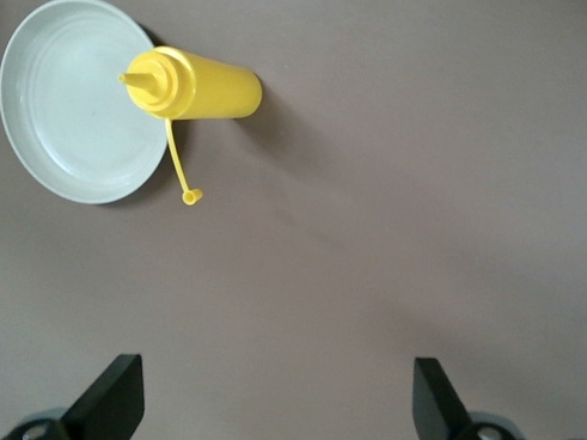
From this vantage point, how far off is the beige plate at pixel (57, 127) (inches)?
19.1 in
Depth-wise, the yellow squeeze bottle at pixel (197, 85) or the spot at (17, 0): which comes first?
The yellow squeeze bottle at pixel (197, 85)
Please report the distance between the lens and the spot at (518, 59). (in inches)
14.0 in
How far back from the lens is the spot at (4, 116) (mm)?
475 mm
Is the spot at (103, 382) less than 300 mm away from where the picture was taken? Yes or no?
Yes
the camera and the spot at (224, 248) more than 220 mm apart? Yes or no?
Yes
